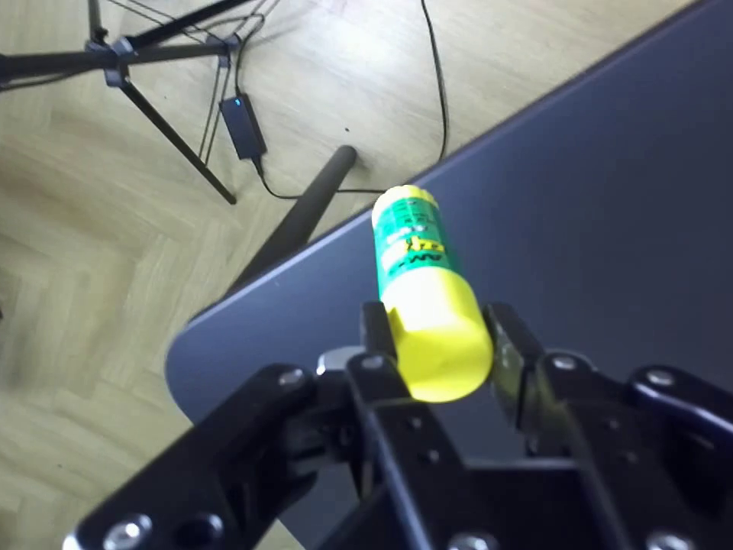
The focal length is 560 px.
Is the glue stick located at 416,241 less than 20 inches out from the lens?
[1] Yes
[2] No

1

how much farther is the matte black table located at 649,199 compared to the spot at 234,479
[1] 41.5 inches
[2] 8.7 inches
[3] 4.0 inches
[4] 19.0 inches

2

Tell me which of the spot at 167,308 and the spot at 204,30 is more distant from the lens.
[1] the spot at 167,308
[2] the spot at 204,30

1

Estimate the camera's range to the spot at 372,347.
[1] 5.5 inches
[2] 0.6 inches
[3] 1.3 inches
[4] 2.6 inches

1

